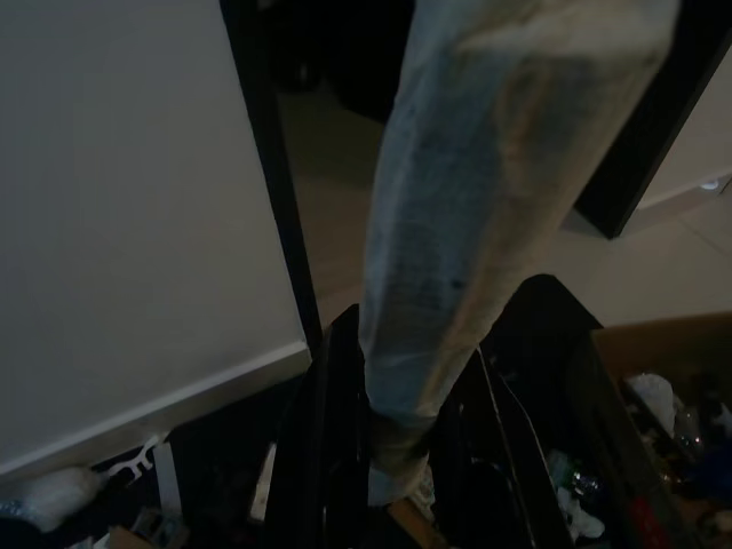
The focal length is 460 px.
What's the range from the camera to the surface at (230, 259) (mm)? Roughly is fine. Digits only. 472
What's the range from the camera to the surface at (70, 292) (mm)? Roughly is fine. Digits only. 416
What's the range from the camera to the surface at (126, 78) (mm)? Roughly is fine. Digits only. 316
